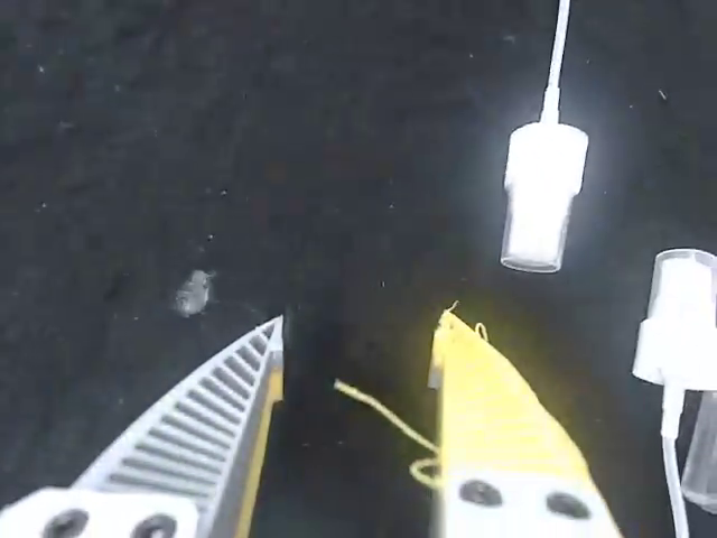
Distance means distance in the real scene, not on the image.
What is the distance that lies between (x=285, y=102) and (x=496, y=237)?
3.21 inches

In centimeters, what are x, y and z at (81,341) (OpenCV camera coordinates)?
(-7.1, 2.1, 13.8)

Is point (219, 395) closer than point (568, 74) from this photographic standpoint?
Yes

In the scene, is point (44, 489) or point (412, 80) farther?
point (412, 80)

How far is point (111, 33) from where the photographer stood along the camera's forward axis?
0.513 feet

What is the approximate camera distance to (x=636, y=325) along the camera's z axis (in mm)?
173

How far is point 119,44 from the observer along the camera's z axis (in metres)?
0.156

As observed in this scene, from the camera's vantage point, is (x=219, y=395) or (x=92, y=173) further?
(x=92, y=173)

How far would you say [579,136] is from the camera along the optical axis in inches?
6.31

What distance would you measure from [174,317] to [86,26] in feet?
0.306

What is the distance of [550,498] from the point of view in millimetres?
76

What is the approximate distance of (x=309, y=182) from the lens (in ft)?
0.522

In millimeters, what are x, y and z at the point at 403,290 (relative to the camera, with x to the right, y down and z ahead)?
(18, 9, 158)

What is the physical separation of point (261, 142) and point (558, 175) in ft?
0.303

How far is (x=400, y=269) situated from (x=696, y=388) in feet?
0.329

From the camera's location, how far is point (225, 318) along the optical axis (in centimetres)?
14.6

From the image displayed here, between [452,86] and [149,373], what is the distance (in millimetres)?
133

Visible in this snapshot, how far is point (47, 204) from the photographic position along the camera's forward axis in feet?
0.468

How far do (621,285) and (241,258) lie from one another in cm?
12.7

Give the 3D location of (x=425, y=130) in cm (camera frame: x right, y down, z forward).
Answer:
(2.7, -4.4, 17.1)

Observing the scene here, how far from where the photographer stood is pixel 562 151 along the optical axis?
0.157m
